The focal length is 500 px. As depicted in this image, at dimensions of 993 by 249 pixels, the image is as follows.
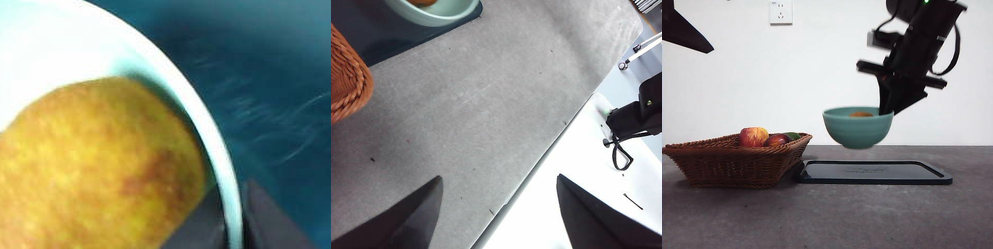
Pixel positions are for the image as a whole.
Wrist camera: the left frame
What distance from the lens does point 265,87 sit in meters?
0.223

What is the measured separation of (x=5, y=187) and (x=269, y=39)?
14.3 cm

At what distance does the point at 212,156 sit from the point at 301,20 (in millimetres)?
143

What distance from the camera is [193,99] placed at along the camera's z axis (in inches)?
4.12

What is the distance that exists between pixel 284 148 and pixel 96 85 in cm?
11.3

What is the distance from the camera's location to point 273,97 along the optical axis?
0.726 feet

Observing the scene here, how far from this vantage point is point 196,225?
3.95 inches

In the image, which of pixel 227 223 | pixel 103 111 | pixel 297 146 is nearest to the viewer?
pixel 227 223

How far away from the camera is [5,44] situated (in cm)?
14.7

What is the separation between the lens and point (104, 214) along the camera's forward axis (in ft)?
0.383

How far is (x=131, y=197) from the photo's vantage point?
0.118 metres

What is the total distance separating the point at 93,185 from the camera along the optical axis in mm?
117

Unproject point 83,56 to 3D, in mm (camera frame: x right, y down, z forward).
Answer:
(-23, -20, 147)

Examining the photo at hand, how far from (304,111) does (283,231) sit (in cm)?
13.1

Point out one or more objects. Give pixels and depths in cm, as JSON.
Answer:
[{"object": "brownish-orange fruit", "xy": [75, 191], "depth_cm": 11.7}]

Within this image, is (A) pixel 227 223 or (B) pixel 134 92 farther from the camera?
(B) pixel 134 92

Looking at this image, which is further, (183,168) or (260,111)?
(260,111)

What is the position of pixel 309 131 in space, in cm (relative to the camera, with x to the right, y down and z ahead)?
(6.3, 0.3, 21.5)
